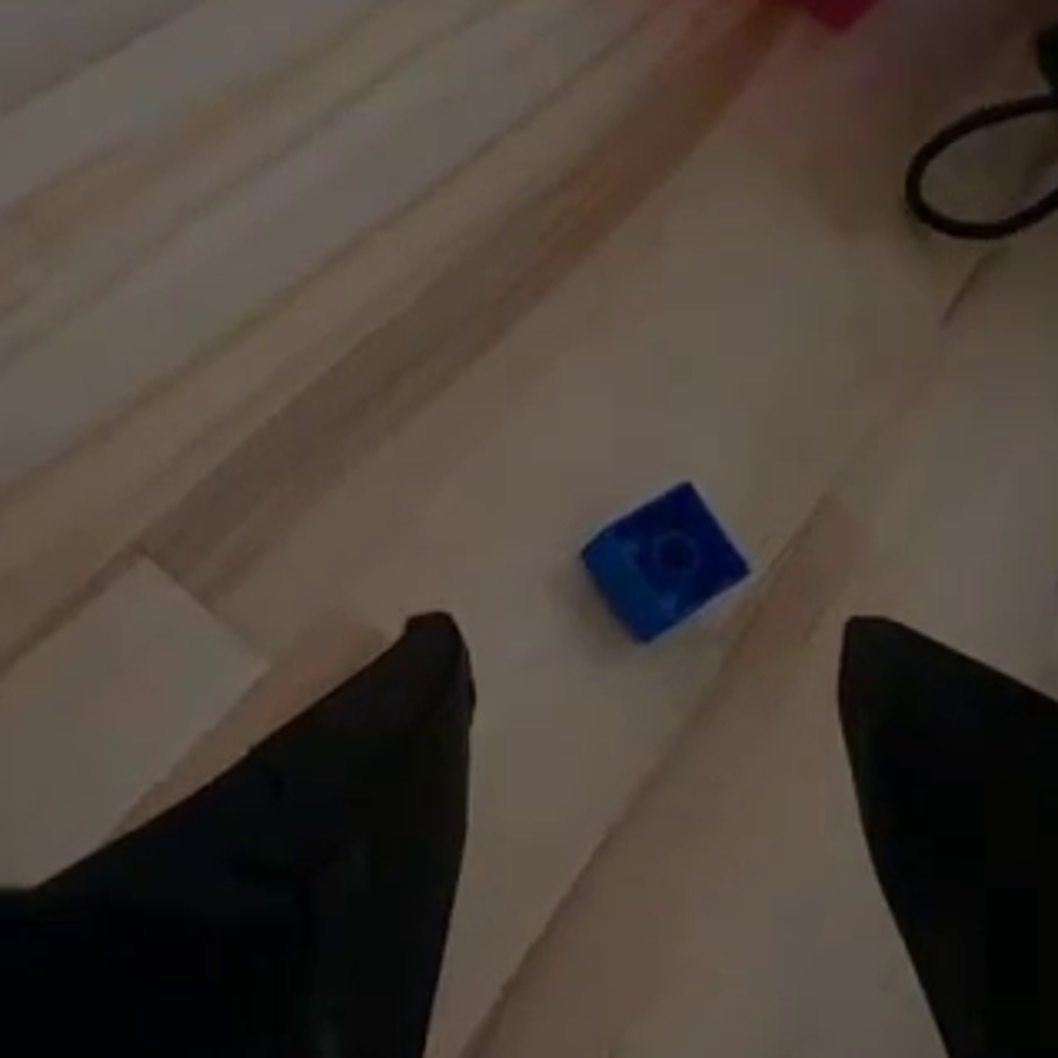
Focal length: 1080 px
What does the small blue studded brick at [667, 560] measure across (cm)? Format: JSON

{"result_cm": 3.7}

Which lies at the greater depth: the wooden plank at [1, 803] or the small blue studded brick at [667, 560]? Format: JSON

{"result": "small blue studded brick"}

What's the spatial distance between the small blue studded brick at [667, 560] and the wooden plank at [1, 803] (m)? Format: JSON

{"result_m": 0.171}

